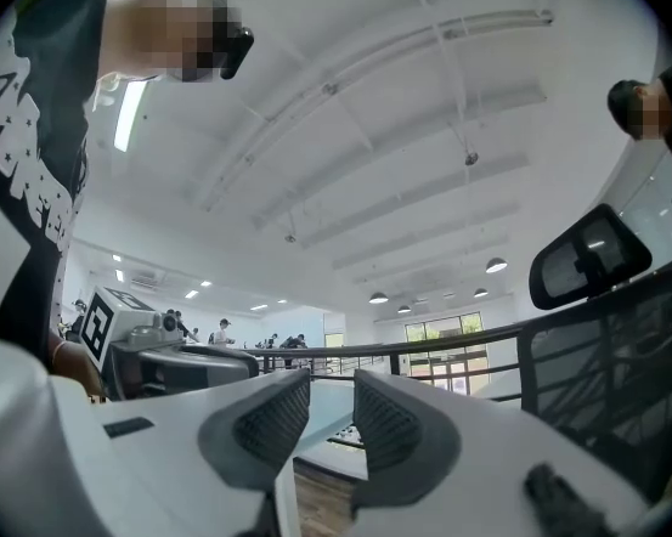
distance to the spot at pixel (271, 293) minus distance to the spot at pixel (186, 224): 1.36 m
distance to the spot at pixel (254, 233) minus distance to the spot at pixel (452, 176): 0.85 m
distance to the spot at pixel (190, 232) minus distance to the spot at pixel (198, 173): 0.38 m
the spot at pixel (269, 193) distance to camera: 3.17 m
the spot at pixel (186, 224) / the spot at pixel (198, 173) distance: 0.94 m
distance between the spot at pixel (254, 233) and the spot at pixel (190, 232): 1.43 m
